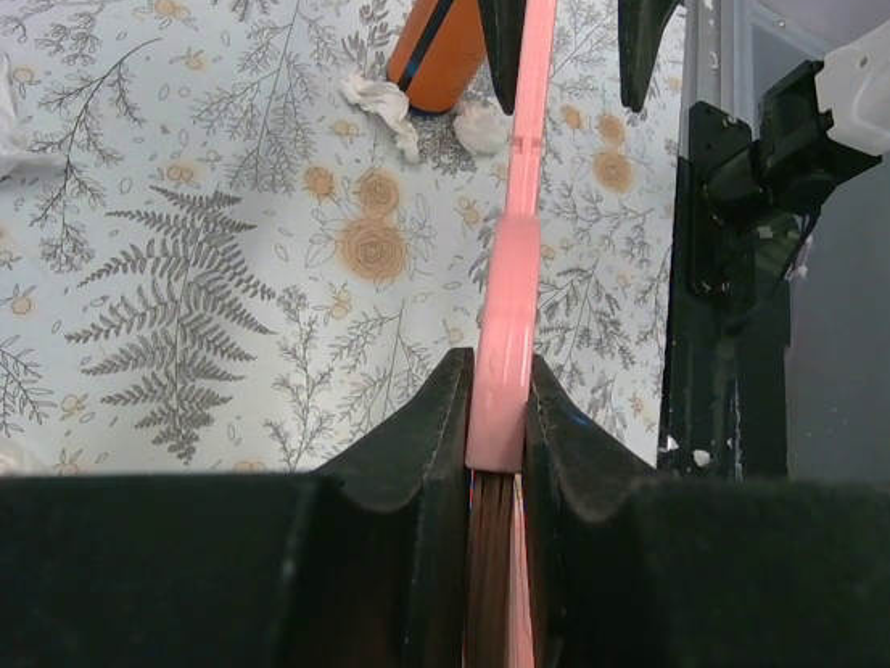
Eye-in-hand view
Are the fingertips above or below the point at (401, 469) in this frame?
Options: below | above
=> above
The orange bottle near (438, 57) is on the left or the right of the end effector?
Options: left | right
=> left
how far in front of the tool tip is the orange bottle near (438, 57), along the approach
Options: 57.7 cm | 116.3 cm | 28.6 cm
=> 28.6 cm
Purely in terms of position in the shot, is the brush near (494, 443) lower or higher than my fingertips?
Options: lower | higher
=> lower
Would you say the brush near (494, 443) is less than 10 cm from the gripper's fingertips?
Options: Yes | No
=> Yes
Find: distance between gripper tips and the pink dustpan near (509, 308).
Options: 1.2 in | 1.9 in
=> 1.2 in
